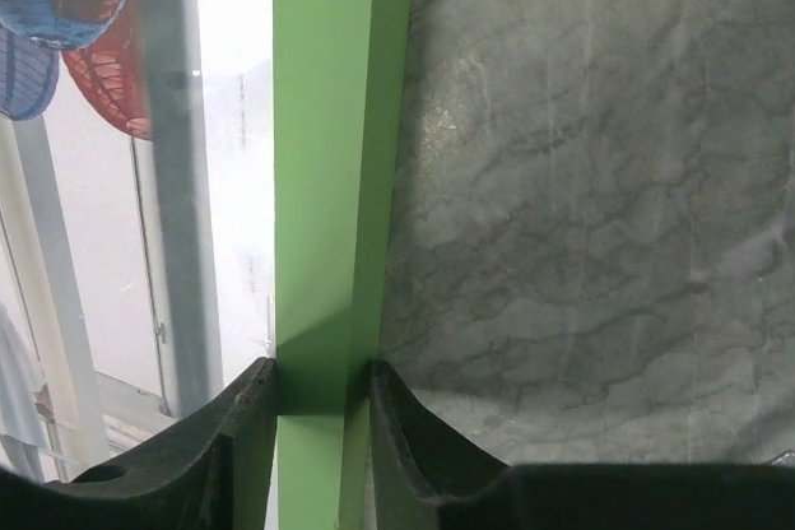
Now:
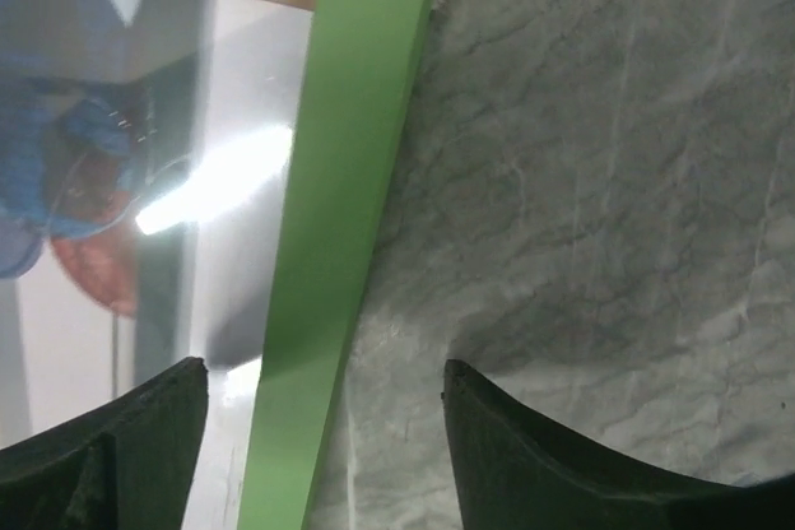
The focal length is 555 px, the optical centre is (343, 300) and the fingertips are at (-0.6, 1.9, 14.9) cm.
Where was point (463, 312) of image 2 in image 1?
[434, 241]
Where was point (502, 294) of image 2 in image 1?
[474, 219]
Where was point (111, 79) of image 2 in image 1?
out of view
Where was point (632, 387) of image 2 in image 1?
[638, 337]
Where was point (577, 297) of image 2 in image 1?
[561, 221]
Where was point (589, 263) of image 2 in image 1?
[571, 176]
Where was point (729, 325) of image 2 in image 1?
[760, 255]
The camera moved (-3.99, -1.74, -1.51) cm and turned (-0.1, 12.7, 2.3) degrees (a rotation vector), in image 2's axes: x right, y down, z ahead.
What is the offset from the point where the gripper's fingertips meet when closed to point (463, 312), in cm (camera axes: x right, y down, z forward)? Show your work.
In image 1: (434, 241)
Lens distortion: small
With the camera's turn undone = (434, 241) rotated by (0.1, -12.7, -2.3) degrees = (308, 240)
Parallax in x = 308 - 463 = -155 px
Pixels from centre = 308 - 343 = -35 px
Depth = (focal length · move right - pixels from centre · move ahead) / parallax = (555 · (-3.99) - (-35) · (-1.51)) / (-155) = (-2214.45 - 52.85) / (-155) = -2267.3 / (-155) = 14.6 cm
Right of the camera = (x - centre x) · depth / focal length = (463 - 343) · 14.6 / 555 = 3.2 cm
Down from the camera = (y - centre y) · depth / focal length = (312 - 300) · 14.6 / 555 = 0.3 cm
Offset = (right, down, depth) - fingertips = (3.2, 0.3, 14.6) - (-0.6, 1.9, 14.9) = (3.8, -1.6, -0.3) cm
Between the fingers? maybe
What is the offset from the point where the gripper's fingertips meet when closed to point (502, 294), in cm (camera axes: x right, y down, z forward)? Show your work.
In image 1: (474, 219)
Lens distortion: small
With the camera's turn undone = (474, 219) rotated by (0.1, -12.7, -2.3) degrees = (345, 218)
Parallax in x = 345 - 502 = -157 px
Pixels from centre = 345 - 343 = 2 px
Depth = (focal length · move right - pixels from centre · move ahead) / parallax = (555 · (-3.99) - 2 · (-1.51)) / (-157) = (-2214.45 - (-3.02)) / (-157) = -2211.43 / (-157) = 14.1 cm
Right of the camera = (x - centre x) · depth / focal length = (502 - 343) · 14.1 / 555 = 4.0 cm
Down from the camera = (y - centre y) · depth / focal length = (294 - 300) · 14.1 / 555 = -0.2 cm
Offset = (right, down, depth) - fingertips = (4.0, -0.2, 14.1) - (-0.6, 1.9, 14.9) = (4.6, -2.1, -0.8) cm
Between the fingers? no
